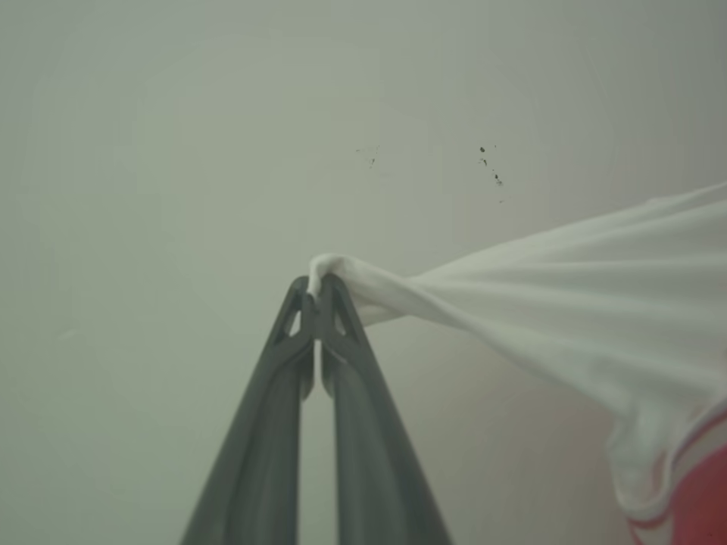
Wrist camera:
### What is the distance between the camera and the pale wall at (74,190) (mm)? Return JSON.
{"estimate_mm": 362}

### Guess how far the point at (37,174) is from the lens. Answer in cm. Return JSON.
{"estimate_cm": 35.4}

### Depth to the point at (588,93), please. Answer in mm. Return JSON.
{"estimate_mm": 475}

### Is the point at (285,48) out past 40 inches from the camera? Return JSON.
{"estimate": false}

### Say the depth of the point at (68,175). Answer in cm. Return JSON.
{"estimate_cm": 36.1}

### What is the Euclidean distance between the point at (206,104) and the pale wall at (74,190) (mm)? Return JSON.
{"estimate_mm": 168}

